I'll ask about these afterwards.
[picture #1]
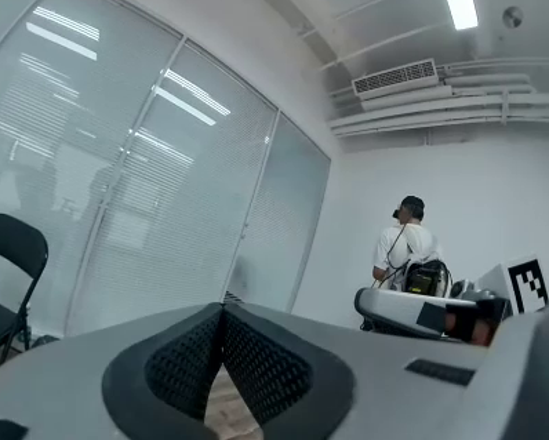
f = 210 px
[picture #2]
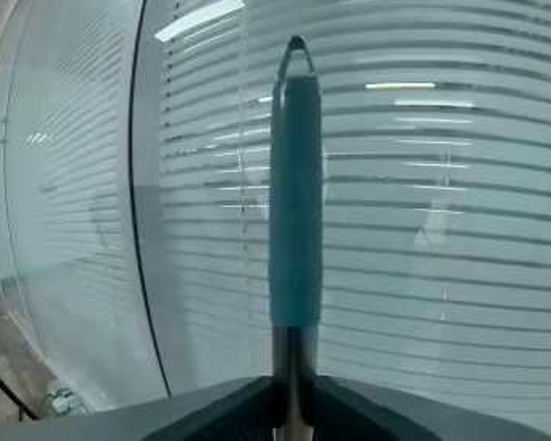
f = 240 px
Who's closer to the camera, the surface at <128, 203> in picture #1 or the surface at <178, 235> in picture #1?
The surface at <128, 203> in picture #1
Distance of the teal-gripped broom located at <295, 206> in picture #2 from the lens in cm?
Roughly 10.2 cm
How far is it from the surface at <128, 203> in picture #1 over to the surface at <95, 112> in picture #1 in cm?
Roughly 62.9 cm
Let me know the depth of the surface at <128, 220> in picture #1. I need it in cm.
Roughly 111.9 cm
